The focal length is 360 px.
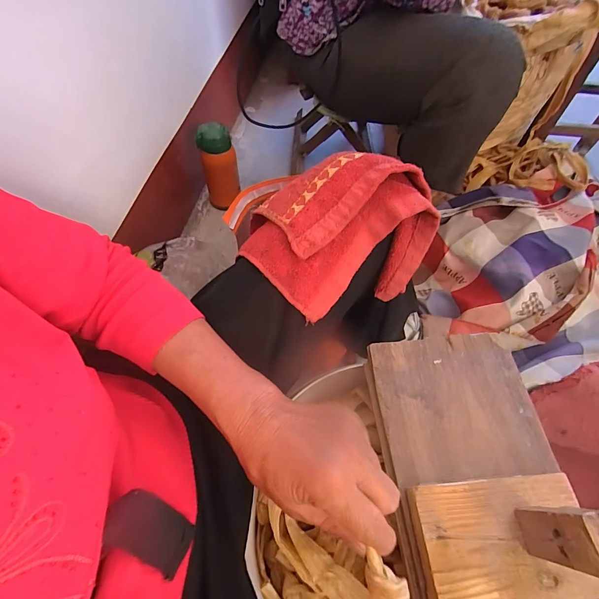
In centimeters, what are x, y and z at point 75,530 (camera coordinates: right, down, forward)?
(-11.8, 12.1, 18.9)

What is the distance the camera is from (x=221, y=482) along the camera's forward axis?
330mm

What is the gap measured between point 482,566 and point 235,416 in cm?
23.3

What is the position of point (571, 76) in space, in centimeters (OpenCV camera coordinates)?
(44.9, -36.8, 59.5)

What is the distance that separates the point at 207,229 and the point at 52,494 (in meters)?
0.76

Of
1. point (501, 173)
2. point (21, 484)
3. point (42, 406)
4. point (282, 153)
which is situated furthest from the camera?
point (282, 153)

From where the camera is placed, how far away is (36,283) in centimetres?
23.0

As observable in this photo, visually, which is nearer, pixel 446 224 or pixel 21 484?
pixel 21 484

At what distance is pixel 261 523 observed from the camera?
416mm

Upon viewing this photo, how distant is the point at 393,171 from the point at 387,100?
397 mm

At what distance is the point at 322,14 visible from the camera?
2.009 feet

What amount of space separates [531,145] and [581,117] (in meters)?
0.37

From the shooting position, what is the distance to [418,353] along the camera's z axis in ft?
1.29

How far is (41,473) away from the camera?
0.19 meters

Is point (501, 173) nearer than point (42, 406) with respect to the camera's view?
No

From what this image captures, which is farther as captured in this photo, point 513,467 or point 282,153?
point 282,153

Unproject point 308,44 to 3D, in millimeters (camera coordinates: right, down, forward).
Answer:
(17, -465, 657)

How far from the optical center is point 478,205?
0.69 m

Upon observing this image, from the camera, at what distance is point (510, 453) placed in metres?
0.35

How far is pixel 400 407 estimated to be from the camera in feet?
1.20

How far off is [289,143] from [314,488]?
992 mm

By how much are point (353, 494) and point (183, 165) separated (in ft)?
2.50

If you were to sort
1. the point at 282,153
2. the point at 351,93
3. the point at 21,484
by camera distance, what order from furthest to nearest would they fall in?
the point at 282,153 > the point at 351,93 > the point at 21,484
